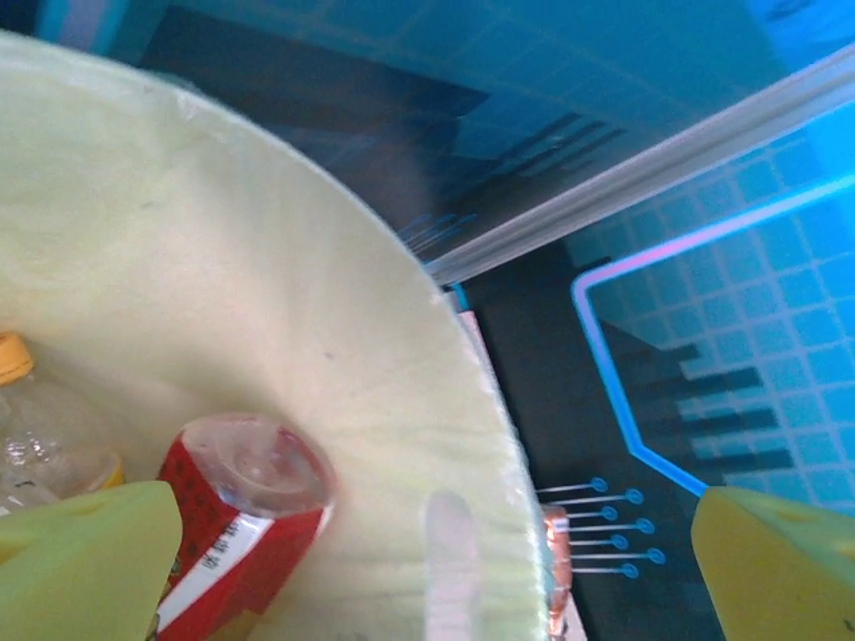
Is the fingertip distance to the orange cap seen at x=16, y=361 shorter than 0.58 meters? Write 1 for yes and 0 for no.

1

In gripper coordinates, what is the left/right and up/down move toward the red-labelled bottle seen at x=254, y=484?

0.079 meters to the left / 0.094 meters down

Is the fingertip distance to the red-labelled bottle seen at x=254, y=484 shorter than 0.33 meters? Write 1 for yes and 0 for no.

1

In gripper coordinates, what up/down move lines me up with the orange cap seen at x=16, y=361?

0.053 meters down

